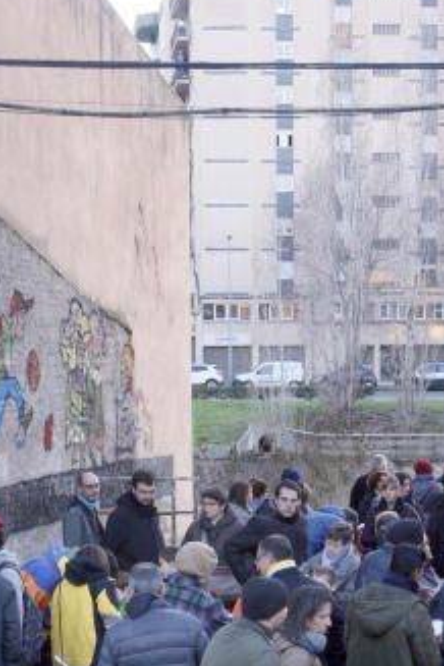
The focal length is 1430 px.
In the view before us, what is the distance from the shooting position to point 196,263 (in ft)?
242

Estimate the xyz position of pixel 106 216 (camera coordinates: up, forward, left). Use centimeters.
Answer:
(181, 2257, 180)

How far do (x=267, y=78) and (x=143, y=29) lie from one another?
38.8 m

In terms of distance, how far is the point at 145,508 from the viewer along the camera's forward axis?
463 inches

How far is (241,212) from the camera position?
76708mm

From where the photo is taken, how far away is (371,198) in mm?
56538

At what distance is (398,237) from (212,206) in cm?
1722

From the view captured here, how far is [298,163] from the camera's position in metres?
76.3

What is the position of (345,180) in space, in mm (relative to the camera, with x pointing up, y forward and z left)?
(6049, 57663, -4902)

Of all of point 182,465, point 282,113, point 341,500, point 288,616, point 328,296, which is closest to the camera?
point 288,616

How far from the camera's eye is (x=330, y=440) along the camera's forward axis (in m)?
39.5

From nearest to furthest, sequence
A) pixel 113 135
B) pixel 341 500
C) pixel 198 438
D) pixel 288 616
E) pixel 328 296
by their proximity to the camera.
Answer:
pixel 288 616 < pixel 113 135 < pixel 341 500 < pixel 198 438 < pixel 328 296

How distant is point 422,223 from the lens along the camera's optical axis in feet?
227

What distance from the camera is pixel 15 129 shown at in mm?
17680

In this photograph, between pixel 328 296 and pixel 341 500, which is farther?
pixel 328 296

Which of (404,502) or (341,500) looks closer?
(404,502)

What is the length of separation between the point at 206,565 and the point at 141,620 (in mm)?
1038

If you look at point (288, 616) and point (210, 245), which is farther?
point (210, 245)

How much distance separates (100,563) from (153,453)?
17.2 m

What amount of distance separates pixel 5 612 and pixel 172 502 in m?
18.2

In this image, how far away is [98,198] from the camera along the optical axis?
2204 cm

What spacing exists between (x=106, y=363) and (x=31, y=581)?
13.3m

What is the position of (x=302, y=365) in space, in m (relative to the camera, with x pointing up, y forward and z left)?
(-1.38, 60.40, -3.39)
